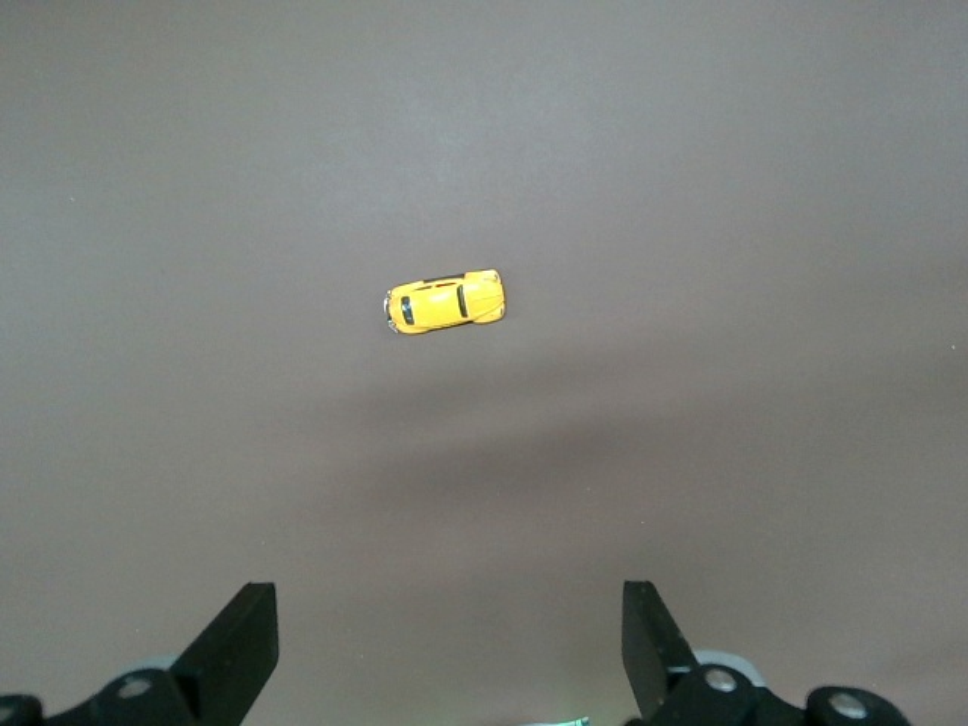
**What depth does the camera see the yellow beetle car at, in centimeters? Roughly is fine.**
52

**How far left or right of the fingertips is the yellow beetle car, in centimeters? Roughly is fine.**
left: 4

**How much up-down offset separates the yellow beetle car from the TCP's approach line in the tool frame, in centimeters? Roughly is fine.**
up: 9

